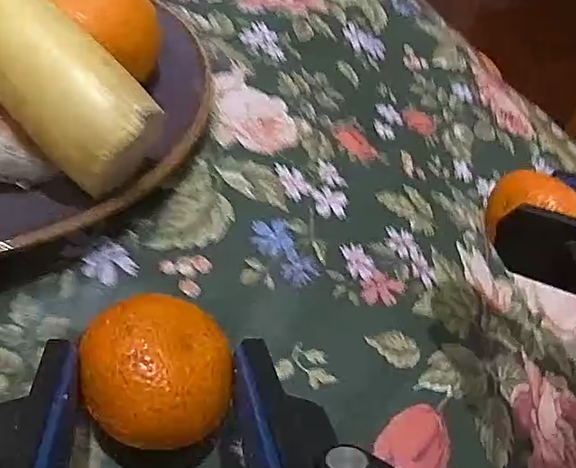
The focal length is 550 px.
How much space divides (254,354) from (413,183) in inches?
5.70

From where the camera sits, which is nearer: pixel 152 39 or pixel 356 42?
pixel 152 39

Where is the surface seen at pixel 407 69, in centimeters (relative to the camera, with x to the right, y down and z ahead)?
(7.4, -9.5, 31.1)

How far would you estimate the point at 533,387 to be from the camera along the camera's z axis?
7.81 inches

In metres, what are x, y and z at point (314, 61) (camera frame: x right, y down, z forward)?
(0.016, -0.087, 0.272)

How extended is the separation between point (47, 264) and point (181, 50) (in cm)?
11.3

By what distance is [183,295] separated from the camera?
16.8 centimetres

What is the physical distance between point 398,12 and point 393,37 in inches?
1.39

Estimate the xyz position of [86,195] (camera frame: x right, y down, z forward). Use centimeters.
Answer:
(-6.4, -1.3, 16.9)

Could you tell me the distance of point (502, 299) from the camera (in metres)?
0.23

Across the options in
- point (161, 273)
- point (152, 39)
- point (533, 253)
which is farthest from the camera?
point (152, 39)

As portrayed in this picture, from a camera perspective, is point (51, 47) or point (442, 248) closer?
point (51, 47)

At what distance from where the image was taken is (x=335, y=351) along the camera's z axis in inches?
6.76

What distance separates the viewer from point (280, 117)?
0.771 ft

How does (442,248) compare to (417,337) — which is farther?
(442,248)

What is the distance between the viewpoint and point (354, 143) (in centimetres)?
24.1

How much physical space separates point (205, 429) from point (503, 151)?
24.5cm

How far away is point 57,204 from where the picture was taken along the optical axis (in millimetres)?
166

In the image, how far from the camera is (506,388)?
7.43 inches

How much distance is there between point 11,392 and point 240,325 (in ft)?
0.23

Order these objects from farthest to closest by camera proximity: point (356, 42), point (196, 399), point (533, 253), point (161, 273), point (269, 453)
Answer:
point (356, 42)
point (161, 273)
point (533, 253)
point (196, 399)
point (269, 453)

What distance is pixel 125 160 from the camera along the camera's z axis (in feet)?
0.51

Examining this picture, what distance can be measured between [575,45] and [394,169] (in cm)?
197.4
